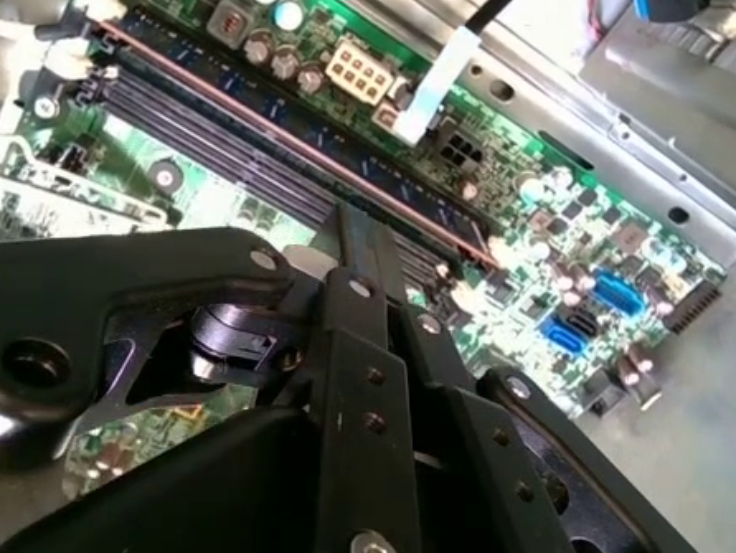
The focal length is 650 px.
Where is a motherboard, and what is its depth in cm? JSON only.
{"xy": [236, 98], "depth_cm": 18.0}
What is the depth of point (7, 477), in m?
0.066
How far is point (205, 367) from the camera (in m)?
0.107
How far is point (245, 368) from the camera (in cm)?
11.0
